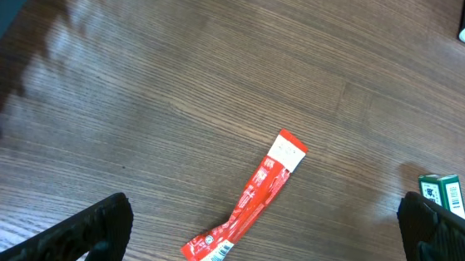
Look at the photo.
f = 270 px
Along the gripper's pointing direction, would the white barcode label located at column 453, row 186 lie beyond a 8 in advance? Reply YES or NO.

NO.

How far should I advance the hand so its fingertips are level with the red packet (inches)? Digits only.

3.6

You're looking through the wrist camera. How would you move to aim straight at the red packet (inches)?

2.0 left / 5.6 down

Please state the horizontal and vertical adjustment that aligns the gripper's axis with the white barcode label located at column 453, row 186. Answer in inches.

7.9 right / 4.9 down

